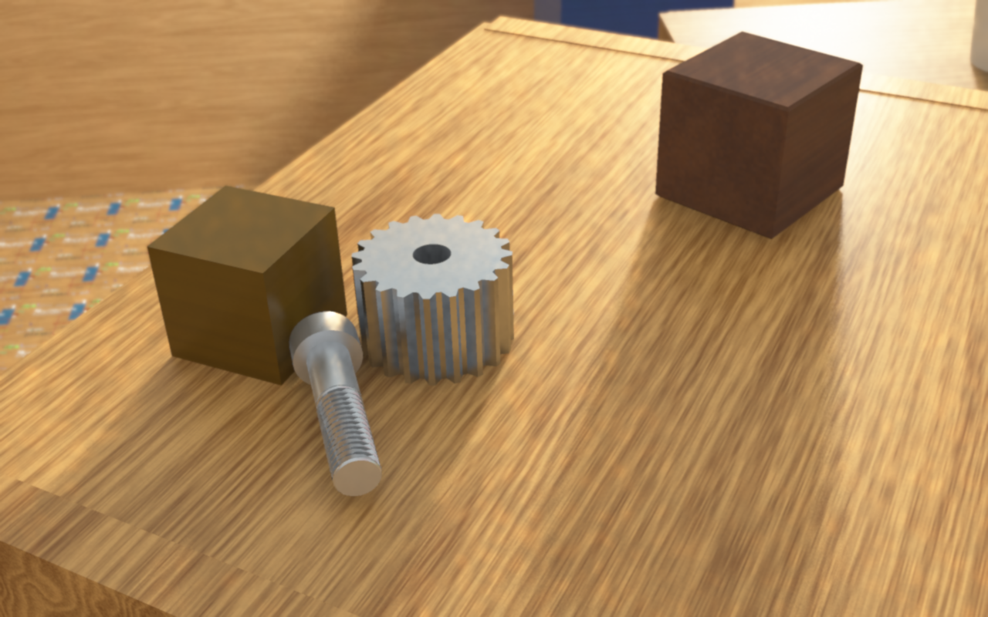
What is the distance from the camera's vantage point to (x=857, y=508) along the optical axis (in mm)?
224

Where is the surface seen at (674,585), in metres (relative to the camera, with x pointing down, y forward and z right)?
(0.050, 0.209, 0.033)

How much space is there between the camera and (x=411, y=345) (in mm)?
255

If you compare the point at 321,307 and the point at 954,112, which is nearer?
the point at 321,307

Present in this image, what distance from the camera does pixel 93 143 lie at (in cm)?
295.7

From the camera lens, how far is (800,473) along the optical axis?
232mm

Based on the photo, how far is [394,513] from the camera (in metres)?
0.226

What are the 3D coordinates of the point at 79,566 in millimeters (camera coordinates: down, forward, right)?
(48, 216, -78)

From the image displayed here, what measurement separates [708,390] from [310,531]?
93mm

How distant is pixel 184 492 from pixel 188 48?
9.133 feet

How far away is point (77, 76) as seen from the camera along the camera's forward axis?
285.5cm

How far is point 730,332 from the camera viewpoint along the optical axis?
0.896ft

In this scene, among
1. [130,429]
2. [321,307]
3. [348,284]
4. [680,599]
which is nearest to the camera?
[680,599]

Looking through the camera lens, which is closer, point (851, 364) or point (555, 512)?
point (555, 512)

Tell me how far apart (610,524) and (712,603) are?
0.085 feet

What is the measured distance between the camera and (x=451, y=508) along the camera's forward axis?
22.7 centimetres

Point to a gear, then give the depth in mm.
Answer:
(434, 298), 248 mm

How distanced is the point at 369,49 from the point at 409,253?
2.721 meters
